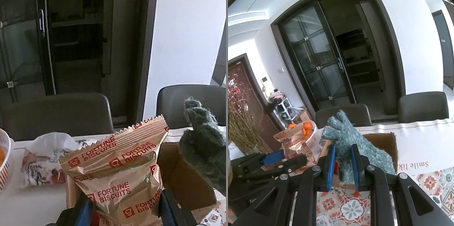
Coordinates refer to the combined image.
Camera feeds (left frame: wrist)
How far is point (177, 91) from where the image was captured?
0.66 metres

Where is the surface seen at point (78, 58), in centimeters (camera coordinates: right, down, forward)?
(-58.8, -95.5, 309.5)

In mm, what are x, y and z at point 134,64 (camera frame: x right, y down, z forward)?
(175, -422, 1572)

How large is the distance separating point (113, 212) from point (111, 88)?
64.66 inches

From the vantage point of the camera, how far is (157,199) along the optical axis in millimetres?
101

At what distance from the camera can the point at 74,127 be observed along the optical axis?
0.58 m

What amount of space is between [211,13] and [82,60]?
236.0cm

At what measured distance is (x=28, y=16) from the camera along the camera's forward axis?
1.12 m

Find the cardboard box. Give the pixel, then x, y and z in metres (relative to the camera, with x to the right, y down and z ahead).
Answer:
(189,183), at (0.153, 0.137, 0.331)

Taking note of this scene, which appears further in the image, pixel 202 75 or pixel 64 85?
pixel 64 85

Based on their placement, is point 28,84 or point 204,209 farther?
point 28,84

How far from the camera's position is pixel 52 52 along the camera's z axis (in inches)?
52.69

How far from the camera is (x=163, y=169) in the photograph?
0.39 m

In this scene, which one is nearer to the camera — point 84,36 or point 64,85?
point 64,85

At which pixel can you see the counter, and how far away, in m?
(13,207), 0.369 m

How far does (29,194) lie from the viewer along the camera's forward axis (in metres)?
0.40

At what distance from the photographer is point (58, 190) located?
1.373ft

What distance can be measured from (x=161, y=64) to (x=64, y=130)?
102.9cm

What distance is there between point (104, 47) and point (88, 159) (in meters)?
1.51
